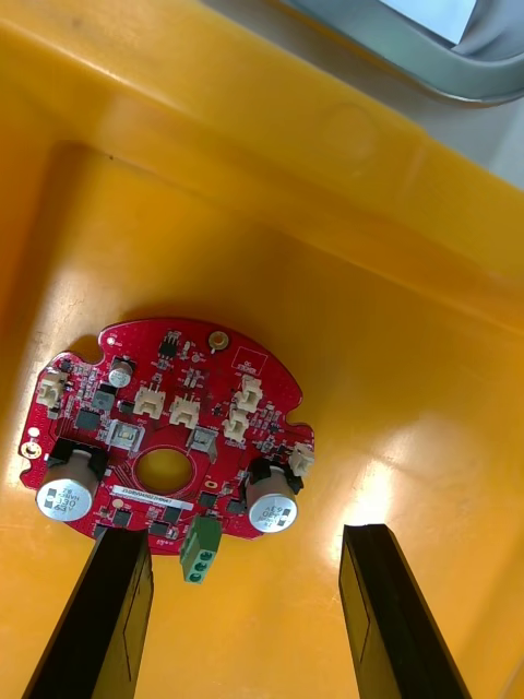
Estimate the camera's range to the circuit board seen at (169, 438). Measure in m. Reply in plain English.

Looking through the camera, the circuit board seen at (169, 438) is about 0.137 m away.

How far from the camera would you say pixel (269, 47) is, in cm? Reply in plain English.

Pixel (269, 47) is at a depth of 6.8 cm.

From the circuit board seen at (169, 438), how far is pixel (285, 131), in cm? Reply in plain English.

The direct distance between the circuit board seen at (169, 438) and pixel (285, 131) works out to 9.8 cm.

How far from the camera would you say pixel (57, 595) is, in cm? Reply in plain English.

Along the camera's viewing axis, pixel (57, 595) is 15.4 cm out.

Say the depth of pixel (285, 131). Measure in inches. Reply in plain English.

The estimated depth of pixel (285, 131) from the camera is 2.8 in.

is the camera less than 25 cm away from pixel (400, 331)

Yes

